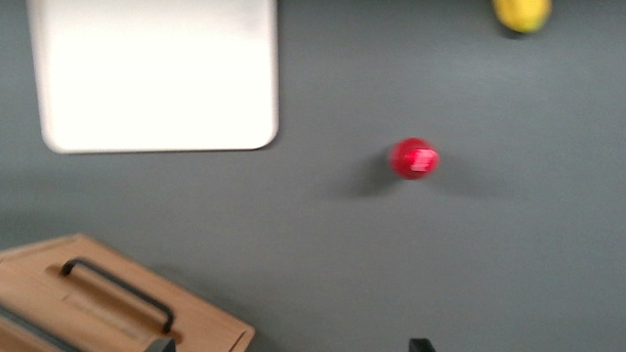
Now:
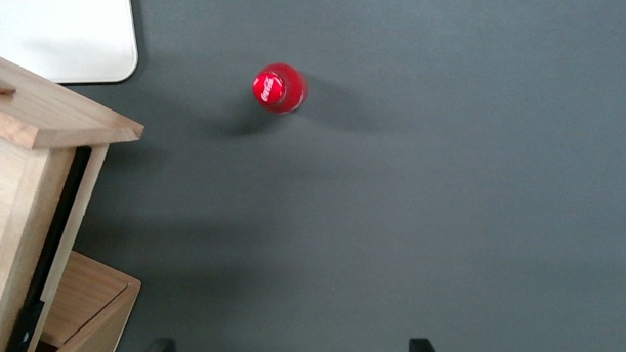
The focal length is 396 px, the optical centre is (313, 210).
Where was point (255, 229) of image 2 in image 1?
[365, 285]
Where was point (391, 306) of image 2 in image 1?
out of view
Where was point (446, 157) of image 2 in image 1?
[550, 226]
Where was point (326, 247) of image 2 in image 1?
[431, 306]
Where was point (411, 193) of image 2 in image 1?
[515, 259]
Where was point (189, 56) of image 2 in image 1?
[319, 130]
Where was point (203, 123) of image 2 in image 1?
[326, 187]
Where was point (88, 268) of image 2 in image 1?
[210, 313]
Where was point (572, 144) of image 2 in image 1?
out of view
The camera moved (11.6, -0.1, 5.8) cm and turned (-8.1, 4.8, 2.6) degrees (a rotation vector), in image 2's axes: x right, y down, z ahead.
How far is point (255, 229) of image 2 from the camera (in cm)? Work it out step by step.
Same point in image 1: (365, 285)
Lens distortion: small
Without the rotation = (365, 285) rotated by (8.1, -4.8, -2.6) degrees = (333, 226)
Shift in x = 333 - 255 = 78 px
Pixels from centre = 333 - 313 = 20 px
Depth = (focal length × move right - pixels from centre × move ahead) / shift = (396 × 11.6 - 20 × 5.8) / 78 = (4593.6 - 116) / 78 = 4477.6 / 78 = 57.4 cm
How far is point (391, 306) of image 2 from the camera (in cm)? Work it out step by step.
Same point in image 1: out of view, so can't triangulate
Depth ≈ 60.3 cm
